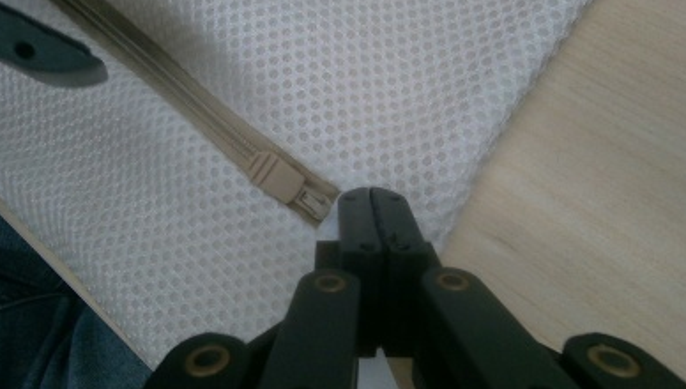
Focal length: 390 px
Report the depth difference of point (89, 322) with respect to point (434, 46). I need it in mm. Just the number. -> 81
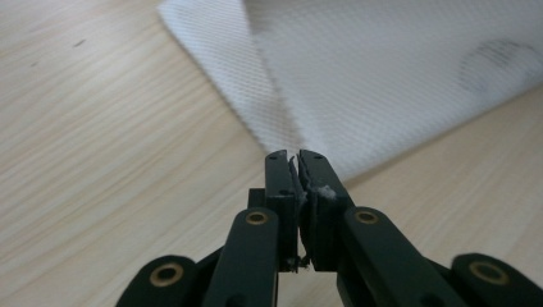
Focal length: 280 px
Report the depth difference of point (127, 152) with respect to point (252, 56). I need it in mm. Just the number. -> -31
